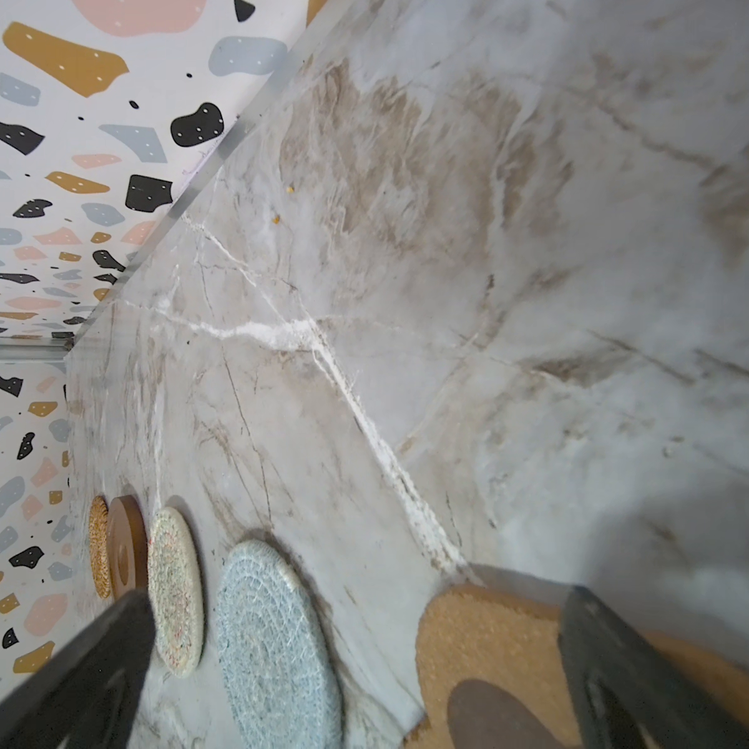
### What is the depth gap between the gripper fingertips and the light-blue coaster @ (x=276, y=648), along the approach direction only (cm)? Leave out the unit.
5.8

### how much to move the arm left or right and up or down so it lines up with the light-blue coaster @ (x=276, y=648)
[cm] Leave out the unit. Use signs: + is left and down.
[3.6, 10.7]

